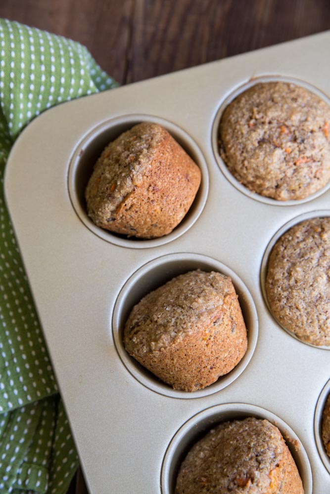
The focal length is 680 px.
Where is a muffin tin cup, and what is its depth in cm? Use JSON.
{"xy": [159, 279], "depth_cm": 35.2}
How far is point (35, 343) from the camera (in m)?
0.355
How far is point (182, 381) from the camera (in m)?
0.323
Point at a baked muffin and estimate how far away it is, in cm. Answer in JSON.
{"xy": [188, 330], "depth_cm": 31.1}
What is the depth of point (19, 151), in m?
0.350
